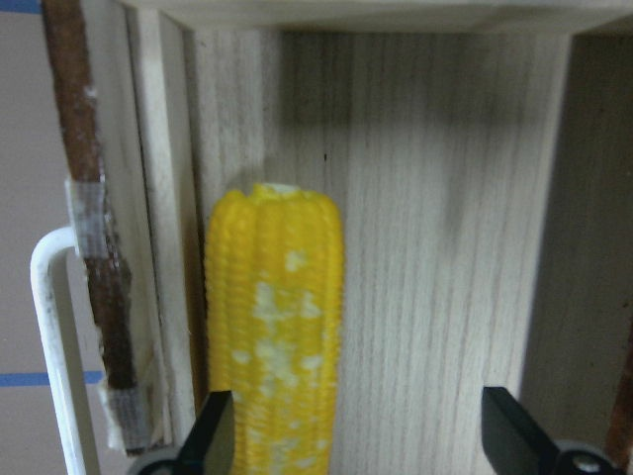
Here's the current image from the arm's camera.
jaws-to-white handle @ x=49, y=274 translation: 106 millimetres to the left, 45 millimetres up, 3 millimetres forward
